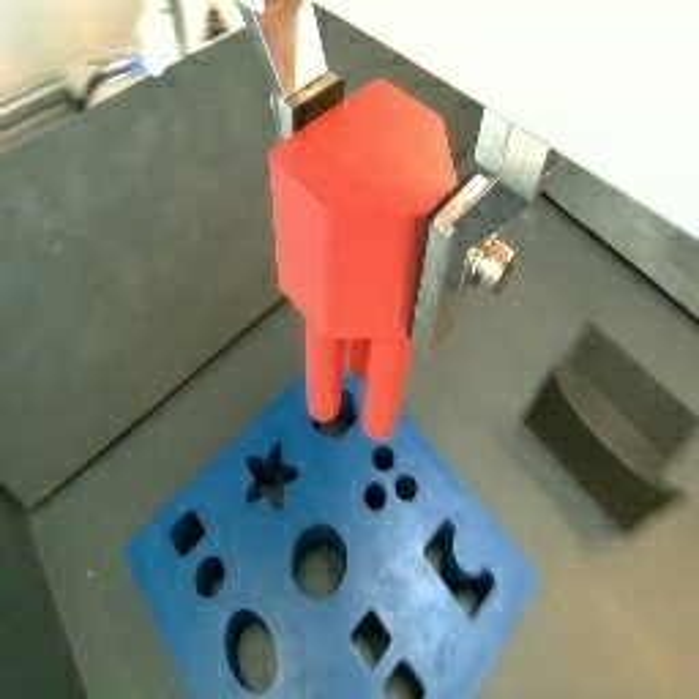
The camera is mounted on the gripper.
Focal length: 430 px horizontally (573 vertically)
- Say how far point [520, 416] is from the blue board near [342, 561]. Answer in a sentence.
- The vector from point [520, 416] to the blue board near [342, 561] has a length of 215mm.
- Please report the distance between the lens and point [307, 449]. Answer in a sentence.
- Looking through the camera, point [307, 449] is about 366mm away.
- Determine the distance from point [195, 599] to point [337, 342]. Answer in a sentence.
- The real-world distance between point [195, 599] and point [337, 342] is approximately 230mm.
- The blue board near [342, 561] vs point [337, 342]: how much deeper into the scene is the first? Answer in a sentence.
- Relative to point [337, 342], the blue board near [342, 561] is further back by 193mm.
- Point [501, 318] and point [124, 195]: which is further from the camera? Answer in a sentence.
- Ranking point [501, 318] and point [124, 195] by depth, the farther comes out as point [501, 318].
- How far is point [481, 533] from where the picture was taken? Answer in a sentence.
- The camera is separated from point [481, 533] by 337mm.
